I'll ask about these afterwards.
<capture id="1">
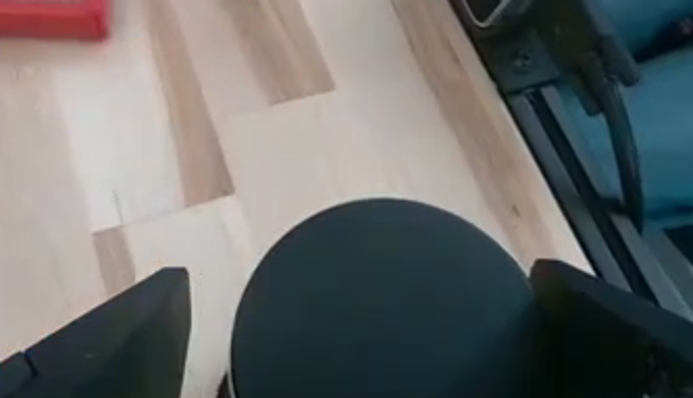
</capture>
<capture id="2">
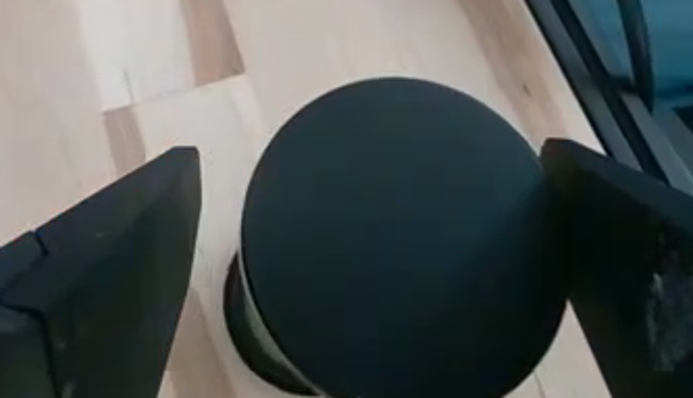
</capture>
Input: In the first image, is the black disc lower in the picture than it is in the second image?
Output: Yes
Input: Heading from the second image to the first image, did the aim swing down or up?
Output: Up
